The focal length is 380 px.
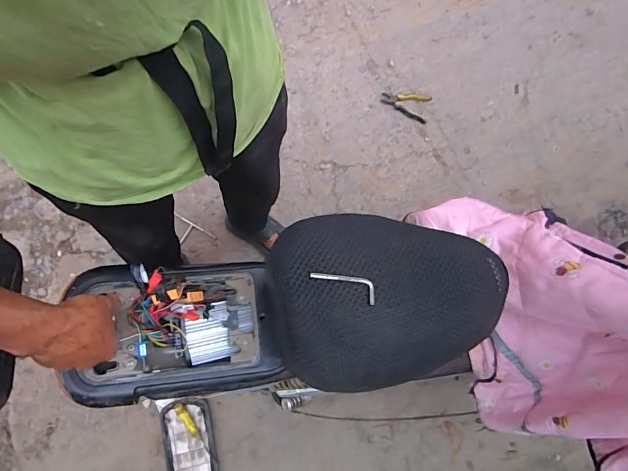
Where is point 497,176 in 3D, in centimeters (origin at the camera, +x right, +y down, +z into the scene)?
(67.6, -21.2, 146.6)

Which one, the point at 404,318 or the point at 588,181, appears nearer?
the point at 404,318

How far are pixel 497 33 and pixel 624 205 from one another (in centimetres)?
85.5

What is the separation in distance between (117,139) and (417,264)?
1.202 ft

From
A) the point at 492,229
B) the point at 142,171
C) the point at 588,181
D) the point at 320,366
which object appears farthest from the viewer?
the point at 588,181

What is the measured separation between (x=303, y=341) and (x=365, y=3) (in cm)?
165.1

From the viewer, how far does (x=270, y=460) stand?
1.084 m

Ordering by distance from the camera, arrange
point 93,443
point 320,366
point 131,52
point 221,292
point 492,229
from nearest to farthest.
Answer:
1. point 131,52
2. point 320,366
3. point 221,292
4. point 492,229
5. point 93,443

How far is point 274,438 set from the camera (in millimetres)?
1105

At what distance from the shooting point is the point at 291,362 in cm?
41.0

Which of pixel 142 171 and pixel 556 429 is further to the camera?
pixel 556 429

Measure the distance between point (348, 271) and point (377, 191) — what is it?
1011mm

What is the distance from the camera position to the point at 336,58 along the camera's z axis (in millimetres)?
1545

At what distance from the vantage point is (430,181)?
1.424 m

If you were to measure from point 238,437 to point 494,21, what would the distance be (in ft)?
6.143

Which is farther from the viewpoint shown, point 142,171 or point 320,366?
point 142,171

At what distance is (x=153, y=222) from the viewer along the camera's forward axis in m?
0.677

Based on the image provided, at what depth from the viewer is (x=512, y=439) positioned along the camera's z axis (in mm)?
1231

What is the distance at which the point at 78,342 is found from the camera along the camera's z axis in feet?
1.224

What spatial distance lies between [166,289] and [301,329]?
22.4 cm

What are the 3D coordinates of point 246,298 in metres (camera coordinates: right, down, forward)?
(-0.107, 0.101, 0.590)

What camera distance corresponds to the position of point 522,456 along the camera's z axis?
1229 mm

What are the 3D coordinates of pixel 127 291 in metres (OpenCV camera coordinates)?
(-0.282, 0.086, 0.554)
